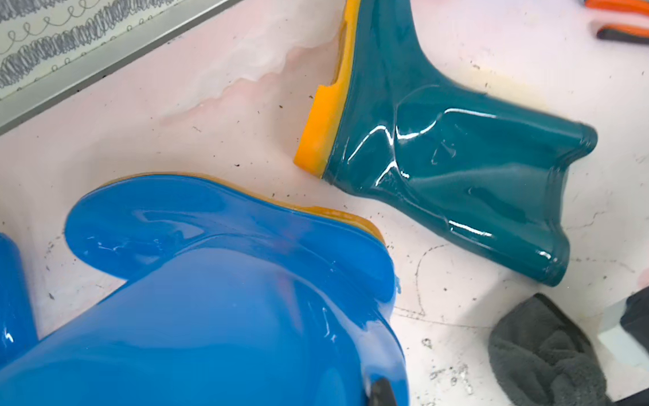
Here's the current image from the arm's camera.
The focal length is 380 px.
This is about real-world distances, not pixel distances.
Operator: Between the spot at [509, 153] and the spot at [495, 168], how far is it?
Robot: 0.021 meters
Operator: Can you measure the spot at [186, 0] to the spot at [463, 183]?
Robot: 0.322 meters
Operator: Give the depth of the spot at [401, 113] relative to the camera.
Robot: 0.324 meters
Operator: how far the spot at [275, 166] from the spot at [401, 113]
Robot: 0.128 meters
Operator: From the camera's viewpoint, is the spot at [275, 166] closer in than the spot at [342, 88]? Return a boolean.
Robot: False
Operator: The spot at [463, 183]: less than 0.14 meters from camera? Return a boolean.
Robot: False
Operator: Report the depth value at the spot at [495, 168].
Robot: 0.350 meters
